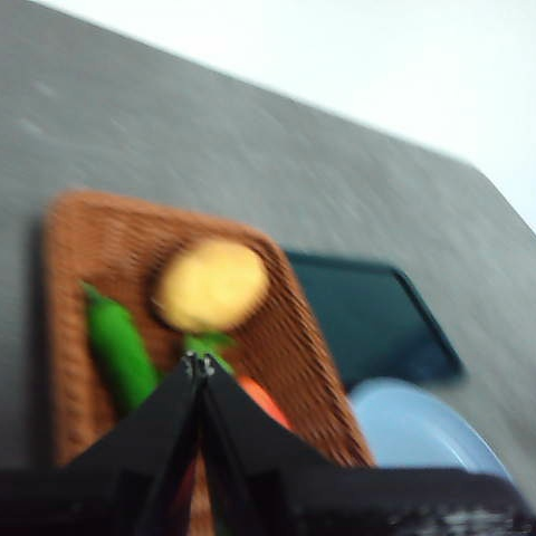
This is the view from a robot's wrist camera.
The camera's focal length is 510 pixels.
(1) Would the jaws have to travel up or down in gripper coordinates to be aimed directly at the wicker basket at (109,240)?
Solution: down
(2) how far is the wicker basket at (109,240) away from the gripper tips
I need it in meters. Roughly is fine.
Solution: 0.26 m
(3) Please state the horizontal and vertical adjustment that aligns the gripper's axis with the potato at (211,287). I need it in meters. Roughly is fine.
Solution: right 0.01 m / down 0.06 m
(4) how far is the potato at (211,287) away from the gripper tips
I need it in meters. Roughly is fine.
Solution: 0.22 m
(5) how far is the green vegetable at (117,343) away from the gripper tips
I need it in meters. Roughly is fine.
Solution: 0.19 m
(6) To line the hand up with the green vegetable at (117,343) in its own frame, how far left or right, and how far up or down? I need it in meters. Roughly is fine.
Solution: left 0.05 m / down 0.08 m
